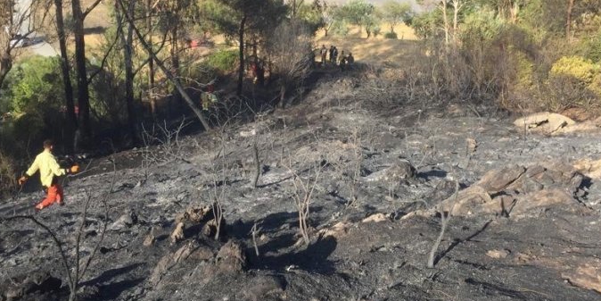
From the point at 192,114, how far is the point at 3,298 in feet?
45.4

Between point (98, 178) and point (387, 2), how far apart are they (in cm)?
3536

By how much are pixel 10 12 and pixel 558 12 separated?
16.2 metres

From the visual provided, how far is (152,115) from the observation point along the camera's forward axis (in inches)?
757

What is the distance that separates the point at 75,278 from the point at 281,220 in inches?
137

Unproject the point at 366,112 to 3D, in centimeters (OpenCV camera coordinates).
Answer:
(179, -103, 1671)

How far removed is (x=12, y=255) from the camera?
8.53 m

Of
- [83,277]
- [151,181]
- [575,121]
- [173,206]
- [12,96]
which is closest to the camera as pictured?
[83,277]

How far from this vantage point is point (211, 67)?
24.3 m

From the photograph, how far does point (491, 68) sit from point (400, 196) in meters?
8.37

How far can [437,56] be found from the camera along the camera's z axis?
1763 centimetres

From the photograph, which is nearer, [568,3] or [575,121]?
[575,121]

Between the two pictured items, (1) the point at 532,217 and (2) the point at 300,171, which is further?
(2) the point at 300,171

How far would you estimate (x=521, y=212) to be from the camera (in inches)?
339

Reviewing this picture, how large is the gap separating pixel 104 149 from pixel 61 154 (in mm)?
1301

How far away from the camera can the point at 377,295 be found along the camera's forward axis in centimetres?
640

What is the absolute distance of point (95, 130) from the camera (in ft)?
60.3

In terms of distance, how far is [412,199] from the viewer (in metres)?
9.93

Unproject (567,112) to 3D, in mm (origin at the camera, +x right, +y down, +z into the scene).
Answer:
(6660, -957, 15425)

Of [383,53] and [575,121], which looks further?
[383,53]

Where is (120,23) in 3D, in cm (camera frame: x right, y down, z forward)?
(-462, -326, 1598)

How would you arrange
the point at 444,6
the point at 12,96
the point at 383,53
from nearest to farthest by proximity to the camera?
the point at 12,96
the point at 444,6
the point at 383,53

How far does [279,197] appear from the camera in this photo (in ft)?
33.9
